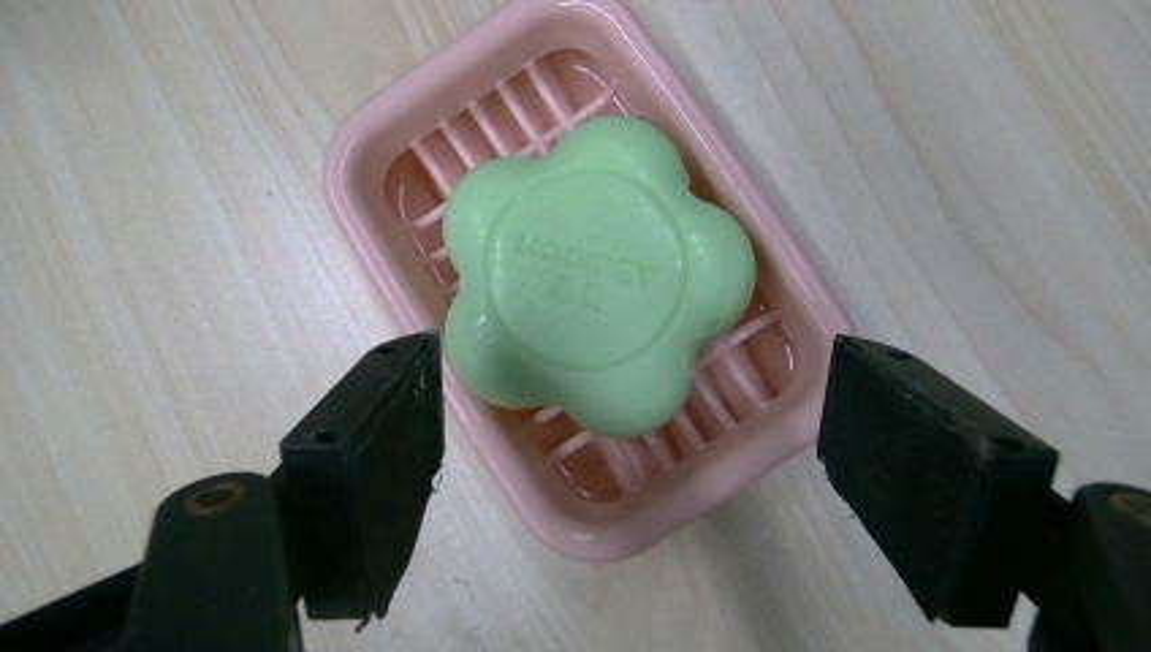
[request] Is the green flower-shaped soap bar narrower than 10 centimeters or not? Reply YES or NO.
[reply] YES
[request] how far and which way, in camera directions (left/right, up/down, forward/back), is the pink soap dish seen at (557, 63) from the green flower-shaped soap bar seen at (606, 264)?
[reply] left by 1.0 centimeters; up by 5.6 centimeters; forward by 3.9 centimeters
